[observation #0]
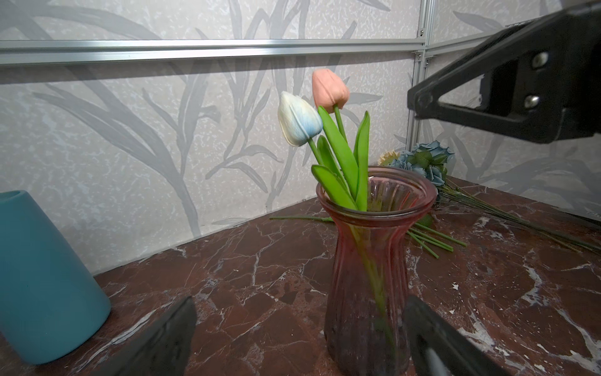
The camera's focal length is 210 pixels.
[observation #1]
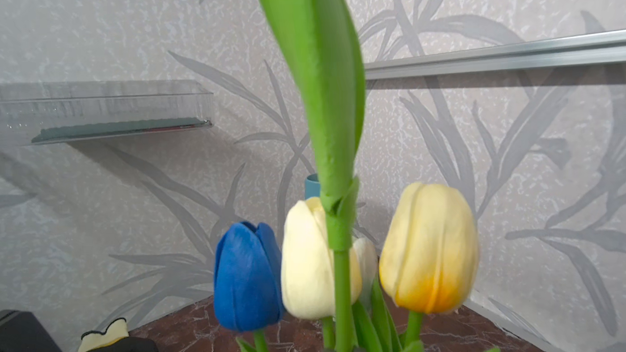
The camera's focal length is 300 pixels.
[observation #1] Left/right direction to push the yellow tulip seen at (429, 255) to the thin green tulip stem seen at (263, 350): left.
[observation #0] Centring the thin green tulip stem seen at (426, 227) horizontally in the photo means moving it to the left.
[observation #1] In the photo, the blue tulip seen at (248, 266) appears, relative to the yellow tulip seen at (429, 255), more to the left.
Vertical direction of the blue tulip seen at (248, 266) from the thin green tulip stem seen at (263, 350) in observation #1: up
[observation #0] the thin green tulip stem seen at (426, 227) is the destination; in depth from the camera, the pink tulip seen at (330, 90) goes farther
